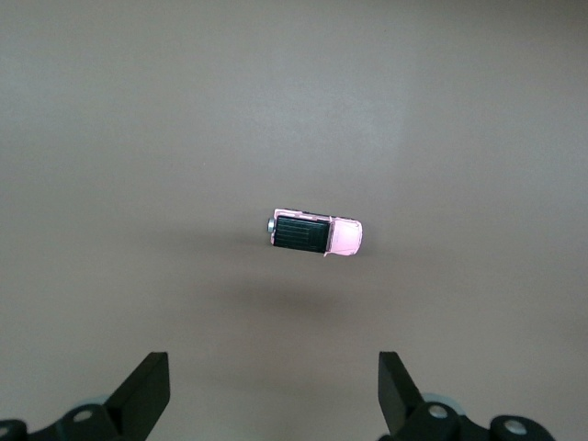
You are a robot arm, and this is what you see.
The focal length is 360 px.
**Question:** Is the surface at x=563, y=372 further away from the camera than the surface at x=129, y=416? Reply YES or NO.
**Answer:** YES

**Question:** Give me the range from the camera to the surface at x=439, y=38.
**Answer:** 47.5 cm

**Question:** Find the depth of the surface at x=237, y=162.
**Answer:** 50.2 cm

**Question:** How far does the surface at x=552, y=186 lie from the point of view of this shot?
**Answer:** 50.2 cm

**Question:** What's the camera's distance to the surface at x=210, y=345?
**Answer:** 54.1 cm

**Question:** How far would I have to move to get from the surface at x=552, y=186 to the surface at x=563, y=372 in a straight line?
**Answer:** 28.7 cm

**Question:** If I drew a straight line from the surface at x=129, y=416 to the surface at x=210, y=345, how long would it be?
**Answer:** 44.8 cm

